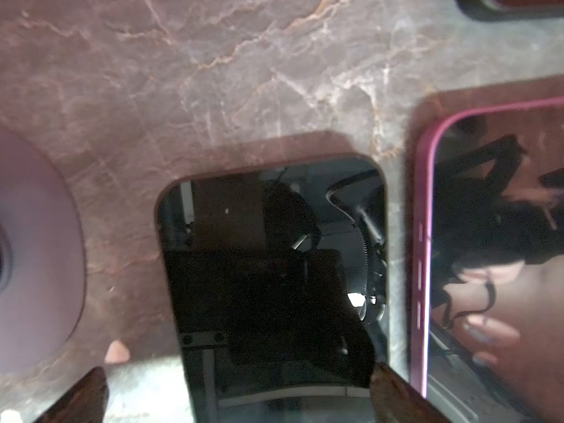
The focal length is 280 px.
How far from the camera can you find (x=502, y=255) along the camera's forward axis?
104mm

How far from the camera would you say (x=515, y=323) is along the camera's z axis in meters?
0.111

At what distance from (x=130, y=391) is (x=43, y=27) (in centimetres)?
11.6

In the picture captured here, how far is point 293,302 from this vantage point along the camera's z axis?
99mm

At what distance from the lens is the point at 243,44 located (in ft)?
0.281

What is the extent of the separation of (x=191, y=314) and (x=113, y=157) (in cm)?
5.5

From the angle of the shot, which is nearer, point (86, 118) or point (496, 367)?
point (86, 118)

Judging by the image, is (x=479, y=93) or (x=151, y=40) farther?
(x=479, y=93)

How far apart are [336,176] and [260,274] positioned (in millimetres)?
40

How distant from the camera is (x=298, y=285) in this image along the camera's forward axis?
3.86 inches

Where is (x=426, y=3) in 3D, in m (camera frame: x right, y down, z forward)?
(0.043, -0.059, 0.095)

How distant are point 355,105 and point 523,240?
2.72 inches

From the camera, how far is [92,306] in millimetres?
87

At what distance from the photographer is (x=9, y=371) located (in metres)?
0.084

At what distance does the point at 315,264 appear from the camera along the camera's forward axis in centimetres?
9.8

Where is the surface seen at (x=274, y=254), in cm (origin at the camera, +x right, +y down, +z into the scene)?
(-0.3, 1.4, 9.5)

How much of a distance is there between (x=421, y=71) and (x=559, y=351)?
0.357ft

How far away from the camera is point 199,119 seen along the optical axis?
0.086 metres

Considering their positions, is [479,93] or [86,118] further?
[479,93]

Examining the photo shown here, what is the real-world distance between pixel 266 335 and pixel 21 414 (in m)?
0.096

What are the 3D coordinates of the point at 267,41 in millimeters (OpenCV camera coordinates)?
(-5, -48, 87)
